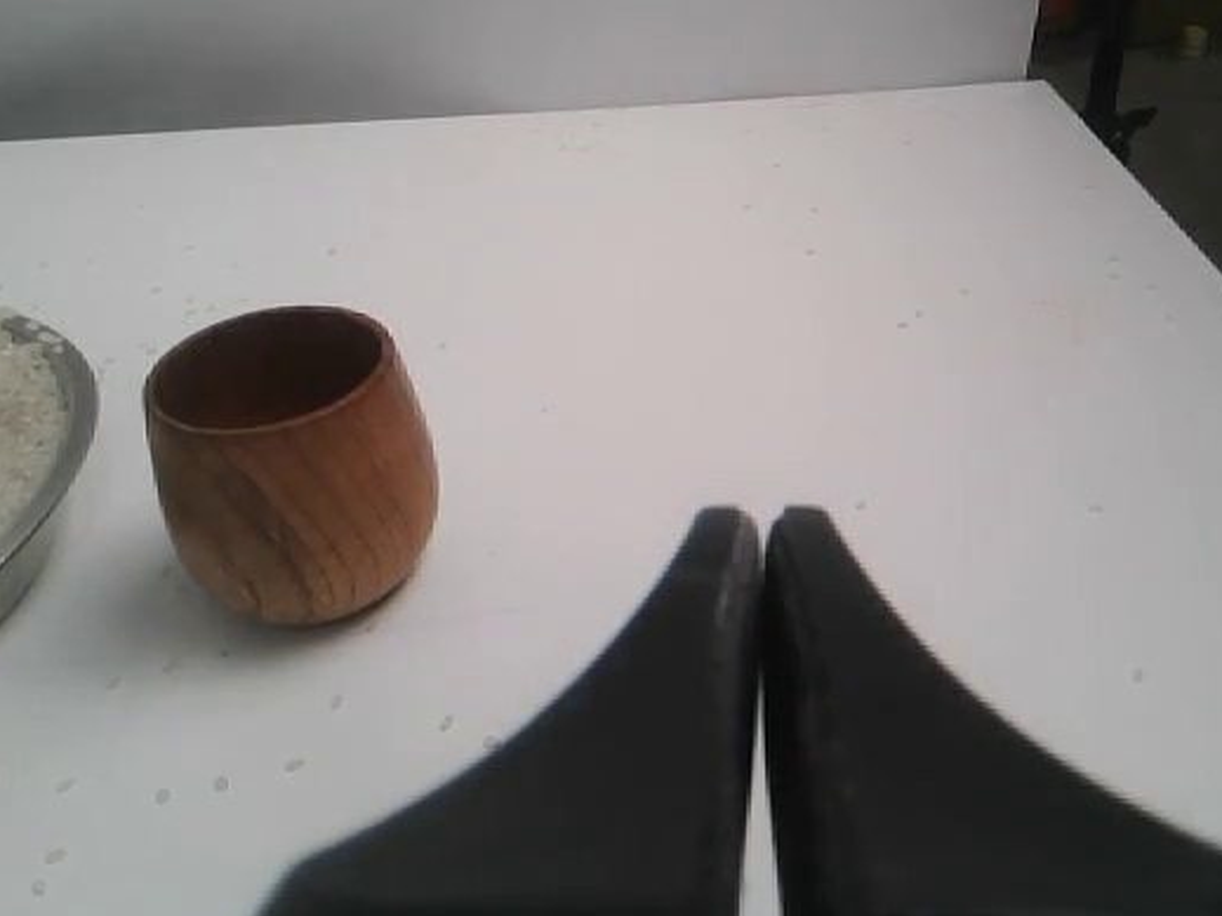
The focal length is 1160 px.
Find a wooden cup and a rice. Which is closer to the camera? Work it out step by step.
Wooden cup: at (300, 549), depth ≈ 32.3 cm
Rice: at (36, 392), depth ≈ 40.4 cm
Depths: 32.3 < 40.4
Closer: wooden cup
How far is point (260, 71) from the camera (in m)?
0.689
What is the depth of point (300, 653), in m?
0.344
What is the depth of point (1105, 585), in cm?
36.4
